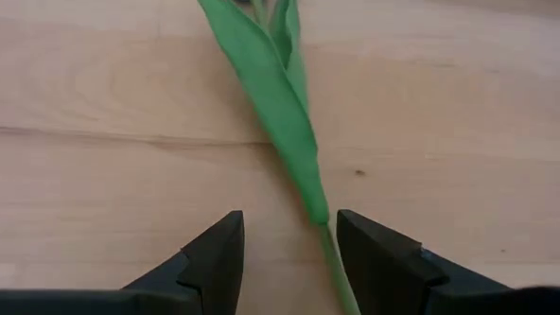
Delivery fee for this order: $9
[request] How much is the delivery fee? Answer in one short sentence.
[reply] The delivery fee is $9.
[request] how far left right up down to get on the green stem at pixel (333,274)
[reply] 1.8 cm to the right; 2.2 cm down
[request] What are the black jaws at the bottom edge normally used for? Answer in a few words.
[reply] Gripping and holding things
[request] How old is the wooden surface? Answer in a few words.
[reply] Can't tell from the photo
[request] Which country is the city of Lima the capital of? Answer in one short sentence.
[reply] Lima is the capital of Peru.
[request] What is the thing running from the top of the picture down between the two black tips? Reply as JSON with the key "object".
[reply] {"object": "green stem with long leaves"}
